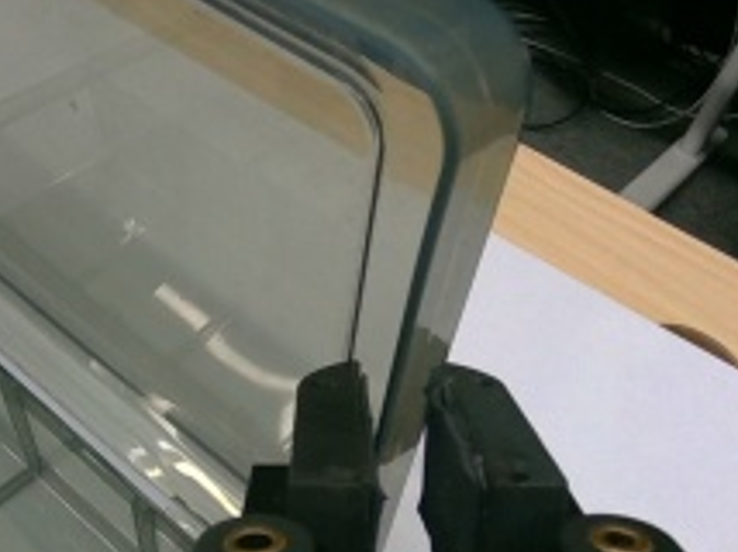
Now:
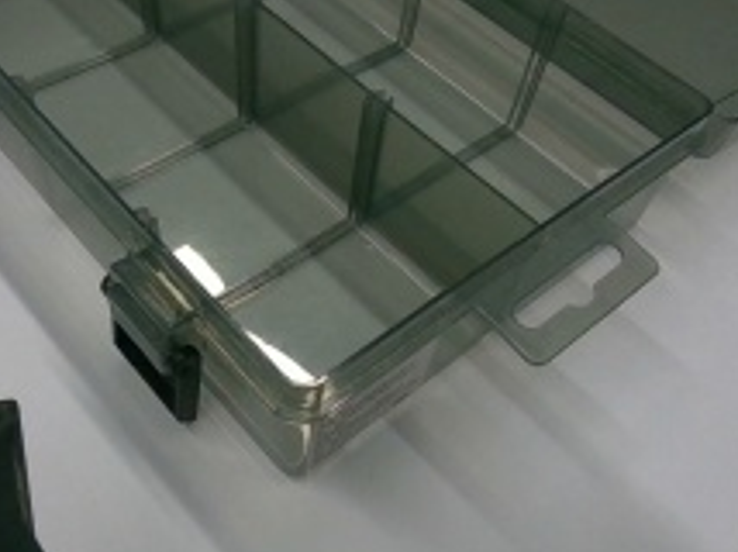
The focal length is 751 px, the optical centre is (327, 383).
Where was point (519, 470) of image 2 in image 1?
out of view
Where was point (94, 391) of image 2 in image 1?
out of view
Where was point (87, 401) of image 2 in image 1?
out of view
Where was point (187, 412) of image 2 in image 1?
out of view
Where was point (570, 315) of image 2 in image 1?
out of view
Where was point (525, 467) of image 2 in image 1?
out of view
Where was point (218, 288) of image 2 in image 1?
out of view
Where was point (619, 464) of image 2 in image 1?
out of view
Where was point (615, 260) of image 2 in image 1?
out of view
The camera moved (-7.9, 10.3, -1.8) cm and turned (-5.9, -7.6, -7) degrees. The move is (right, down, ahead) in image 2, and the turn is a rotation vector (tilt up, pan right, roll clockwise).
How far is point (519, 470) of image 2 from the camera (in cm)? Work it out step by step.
Same point in image 1: out of view, so can't triangulate
Depth by eye ≈ 16.9 cm
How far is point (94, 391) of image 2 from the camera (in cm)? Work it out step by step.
Same point in image 1: out of view, so can't triangulate
Depth by eye ≈ 17.1 cm
